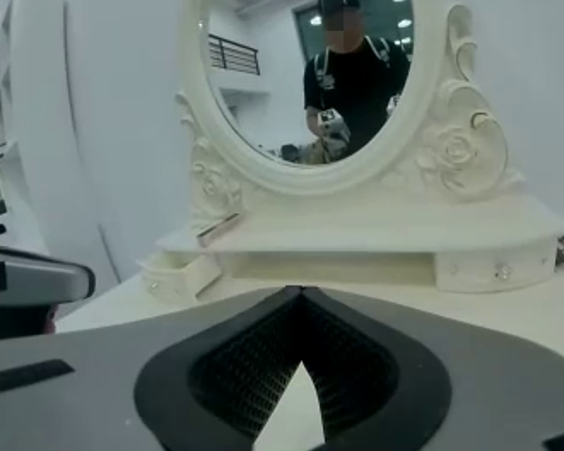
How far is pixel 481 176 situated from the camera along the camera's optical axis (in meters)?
0.340

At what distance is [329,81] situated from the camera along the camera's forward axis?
16.54 inches

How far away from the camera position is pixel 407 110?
35.4cm

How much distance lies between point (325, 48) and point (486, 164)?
1.160 feet

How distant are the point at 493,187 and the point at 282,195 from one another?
0.389m

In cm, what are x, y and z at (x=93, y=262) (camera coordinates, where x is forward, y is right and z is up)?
(101.4, -79.9, -18.9)

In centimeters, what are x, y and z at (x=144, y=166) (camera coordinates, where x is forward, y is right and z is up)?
(76.0, -43.7, 16.8)

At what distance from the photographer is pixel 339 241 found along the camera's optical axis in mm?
397

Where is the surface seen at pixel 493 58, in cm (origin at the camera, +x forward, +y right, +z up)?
(26.1, 32.4, 23.9)

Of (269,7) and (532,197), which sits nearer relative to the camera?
(532,197)

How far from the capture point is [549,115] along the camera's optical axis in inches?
10.18

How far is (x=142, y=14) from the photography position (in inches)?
21.75

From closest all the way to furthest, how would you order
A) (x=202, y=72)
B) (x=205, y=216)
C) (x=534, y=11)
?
(x=534, y=11) → (x=202, y=72) → (x=205, y=216)

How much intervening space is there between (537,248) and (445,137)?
0.702 ft

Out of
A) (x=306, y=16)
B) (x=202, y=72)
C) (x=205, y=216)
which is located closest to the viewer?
(x=306, y=16)

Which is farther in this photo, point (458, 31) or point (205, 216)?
point (205, 216)

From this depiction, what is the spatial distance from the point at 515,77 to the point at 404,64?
0.615ft

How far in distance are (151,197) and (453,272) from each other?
82.1 centimetres

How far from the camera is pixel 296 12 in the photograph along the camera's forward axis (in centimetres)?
38.7

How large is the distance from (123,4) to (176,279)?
846 millimetres

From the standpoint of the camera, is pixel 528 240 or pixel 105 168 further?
pixel 105 168

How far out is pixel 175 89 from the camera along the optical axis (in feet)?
1.947

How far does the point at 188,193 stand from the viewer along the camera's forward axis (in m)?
0.707
